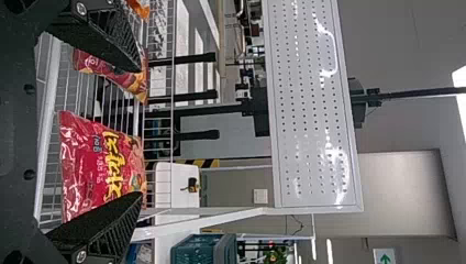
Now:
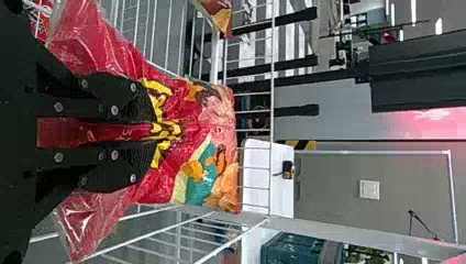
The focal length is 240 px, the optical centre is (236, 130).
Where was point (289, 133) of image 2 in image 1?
[196, 153]
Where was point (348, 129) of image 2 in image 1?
[244, 148]
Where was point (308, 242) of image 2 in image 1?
[208, 239]
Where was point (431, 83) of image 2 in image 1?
hidden
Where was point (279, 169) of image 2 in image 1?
[186, 185]
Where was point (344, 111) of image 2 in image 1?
[240, 134]
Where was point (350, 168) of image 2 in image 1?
[245, 180]
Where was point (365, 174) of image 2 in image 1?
[257, 184]
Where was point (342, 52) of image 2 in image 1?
[246, 78]
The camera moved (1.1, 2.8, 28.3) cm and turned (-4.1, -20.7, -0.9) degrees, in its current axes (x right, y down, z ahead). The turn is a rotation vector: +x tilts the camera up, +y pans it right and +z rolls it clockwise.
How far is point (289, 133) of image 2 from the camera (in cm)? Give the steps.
Same point in image 1: (196, 153)
Lens distortion: small
With the camera's turn undone = (196, 153) rotated by (4.1, 20.7, 0.9) degrees = (283, 136)
Parallax in x = 283 - 289 = -6 px, too small to triangulate
Depth by eye ≈ 196.9 cm
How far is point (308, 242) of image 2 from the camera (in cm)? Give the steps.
Same point in image 1: (208, 239)
Lens distortion: small
With the camera's turn undone = (208, 239) rotated by (4.1, 20.7, 0.9) degrees = (294, 221)
Parallax in y = 221 - 242 = -21 px
Pixels from centre = 221 - 130 = 91 px
Depth = (focal length * move down - pixels from centre * move ahead) / parallax = (240 * 2.8 - 91 * 28.3) / (-21) = (672 - 2575.3) / (-21) = -1903.3 / (-21) = 90.6 cm
